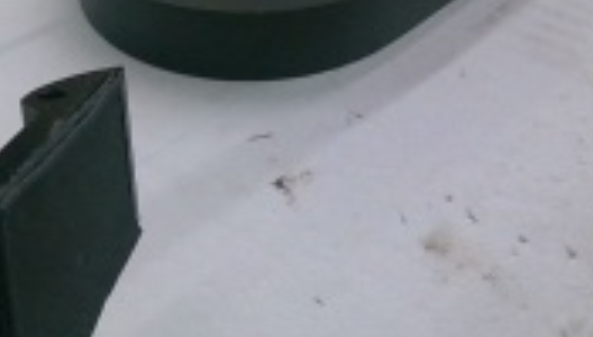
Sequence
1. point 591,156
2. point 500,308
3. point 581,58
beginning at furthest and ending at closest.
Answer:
point 581,58, point 591,156, point 500,308

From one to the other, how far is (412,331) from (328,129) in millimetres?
80

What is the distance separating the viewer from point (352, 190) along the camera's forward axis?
22.9 centimetres

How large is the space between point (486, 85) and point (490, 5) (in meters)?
0.054

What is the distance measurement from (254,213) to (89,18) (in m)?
0.121

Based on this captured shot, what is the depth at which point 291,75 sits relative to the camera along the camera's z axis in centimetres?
26.6

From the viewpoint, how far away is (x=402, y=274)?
207 mm

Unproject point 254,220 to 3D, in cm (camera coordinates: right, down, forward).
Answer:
(-1.2, 1.5, 22.1)

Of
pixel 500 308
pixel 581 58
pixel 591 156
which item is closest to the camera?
pixel 500 308

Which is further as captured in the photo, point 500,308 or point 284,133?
point 284,133

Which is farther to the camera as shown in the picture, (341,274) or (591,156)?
(591,156)

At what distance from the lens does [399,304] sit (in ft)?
0.655

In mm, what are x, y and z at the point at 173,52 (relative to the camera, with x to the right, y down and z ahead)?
(-44, -42, 263)

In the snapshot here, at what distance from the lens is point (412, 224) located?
219 millimetres

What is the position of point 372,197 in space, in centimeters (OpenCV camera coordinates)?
(2.4, 0.9, 22.7)

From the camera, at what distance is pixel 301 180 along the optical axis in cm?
23.2

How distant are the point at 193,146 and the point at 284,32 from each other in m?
0.051

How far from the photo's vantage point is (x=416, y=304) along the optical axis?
20.0 centimetres

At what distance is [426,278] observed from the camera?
0.206 meters

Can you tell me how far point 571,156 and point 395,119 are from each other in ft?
0.195

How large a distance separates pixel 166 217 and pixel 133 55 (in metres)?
0.080

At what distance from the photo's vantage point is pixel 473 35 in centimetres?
28.5
